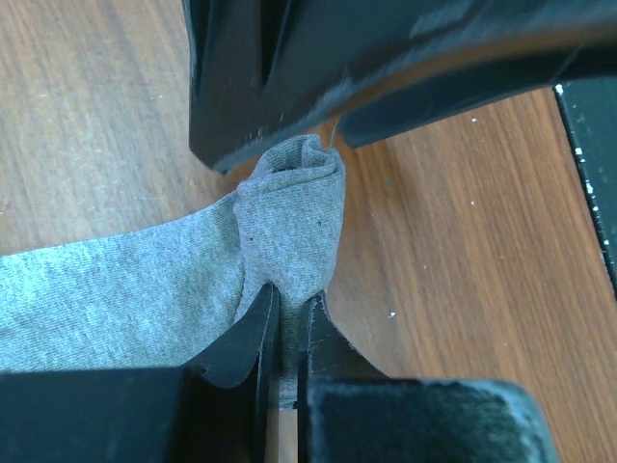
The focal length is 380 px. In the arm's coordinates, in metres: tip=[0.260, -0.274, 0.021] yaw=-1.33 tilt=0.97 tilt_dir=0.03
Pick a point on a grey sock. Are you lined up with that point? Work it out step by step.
Grey sock: at (289, 222)
Spot straight below the gripper: (293, 296)
Gap right in the picture ~ -0.008 m
Gap up in the picture ~ 0.027 m
Picture right, in the arm's axes = (cos(yaw), sin(yaw)) = (cos(-1.33), sin(-1.33)) = (0.238, -0.971)
Picture up, in the arm's axes = (-sin(yaw), cos(yaw)) = (0.971, 0.238)
Move = gap right * picture right + gap up * picture up = -0.008 * (0.238, -0.971) + 0.027 * (0.971, 0.238) = (0.024, 0.014) m
Target = tip + move = (0.260, -0.274) + (0.024, 0.014) = (0.284, -0.260) m
Distance to move = sqrt(0.024**2 + 0.014**2) = 0.028 m
Lined up (within 0.02 m)? 0.028 >= 0.02, so no
